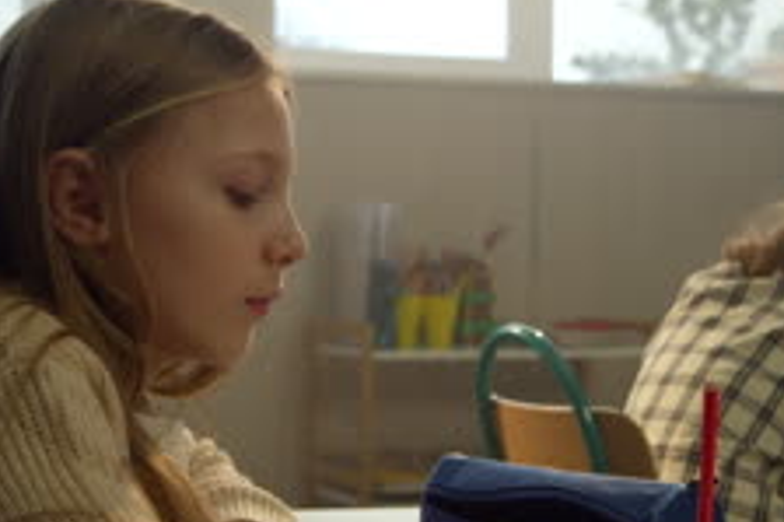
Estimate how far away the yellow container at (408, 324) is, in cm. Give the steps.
Opposite edges: (411, 293), (407, 349)
Physical size ~ 13.4 cm
Size in pixels = sqrt((411 - 407)**2 + (349 - 293)**2) = 56 px
Focal length ~ 1560 px
Depth = focal length * physical size / size in pixels = 1560 * 13.4 / 56 = 373.3 cm
